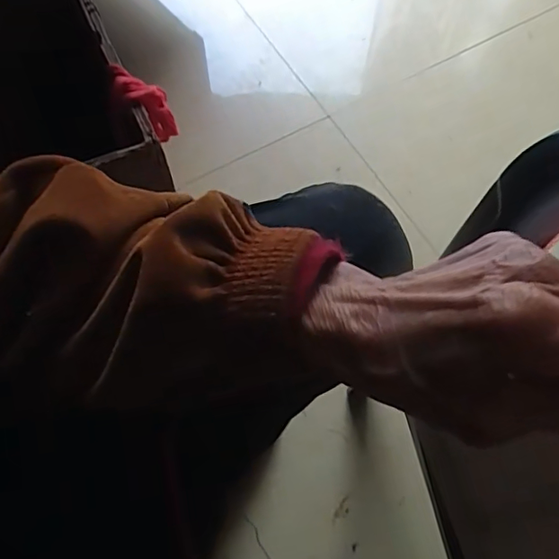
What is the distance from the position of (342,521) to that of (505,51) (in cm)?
83.4

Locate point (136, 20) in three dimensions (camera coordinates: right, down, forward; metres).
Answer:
(-0.288, -0.521, 1.081)

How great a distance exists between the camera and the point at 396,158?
100.5 centimetres

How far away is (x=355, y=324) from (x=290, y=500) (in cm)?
53.2

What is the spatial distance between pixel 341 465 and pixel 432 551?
0.141 metres

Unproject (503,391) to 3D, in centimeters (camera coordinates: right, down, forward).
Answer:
(7.2, 3.6, 17.2)

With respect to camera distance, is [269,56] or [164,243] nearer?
[164,243]

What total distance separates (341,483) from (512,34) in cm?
85.2

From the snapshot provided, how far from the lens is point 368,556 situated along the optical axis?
0.641 m

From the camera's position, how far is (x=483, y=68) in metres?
0.963

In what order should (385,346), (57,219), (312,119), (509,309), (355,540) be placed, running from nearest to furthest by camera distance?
(509,309), (385,346), (57,219), (355,540), (312,119)

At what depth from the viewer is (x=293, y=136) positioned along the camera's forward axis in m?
0.928

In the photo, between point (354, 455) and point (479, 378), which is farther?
point (354, 455)

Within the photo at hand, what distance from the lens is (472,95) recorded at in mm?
969

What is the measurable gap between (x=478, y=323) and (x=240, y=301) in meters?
0.089

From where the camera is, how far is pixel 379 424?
27.58 inches

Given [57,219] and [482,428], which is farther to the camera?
[57,219]

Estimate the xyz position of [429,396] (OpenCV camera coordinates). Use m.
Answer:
(0.051, 0.040, 0.183)

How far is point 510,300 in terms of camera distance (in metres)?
0.165

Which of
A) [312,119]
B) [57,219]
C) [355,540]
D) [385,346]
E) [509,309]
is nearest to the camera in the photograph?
[509,309]

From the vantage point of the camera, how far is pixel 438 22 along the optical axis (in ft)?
5.740

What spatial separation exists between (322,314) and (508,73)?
927 millimetres

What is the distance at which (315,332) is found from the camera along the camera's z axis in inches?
8.12
